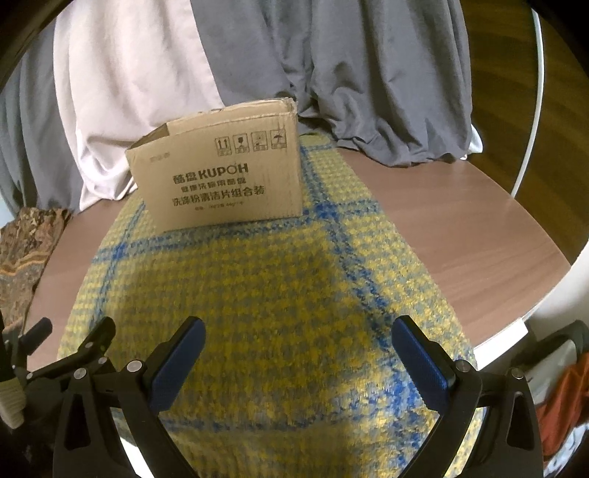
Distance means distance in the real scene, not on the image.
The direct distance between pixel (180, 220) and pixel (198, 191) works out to 6.6 cm.
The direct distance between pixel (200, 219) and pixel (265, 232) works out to 10.2 cm.
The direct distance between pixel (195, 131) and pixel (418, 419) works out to 36.8 cm.
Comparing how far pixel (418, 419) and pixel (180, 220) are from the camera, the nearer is pixel (418, 419).
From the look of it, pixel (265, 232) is 30.4 cm from the camera.
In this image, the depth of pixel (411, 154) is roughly 41.0 cm.
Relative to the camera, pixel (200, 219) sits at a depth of 31.1 cm.
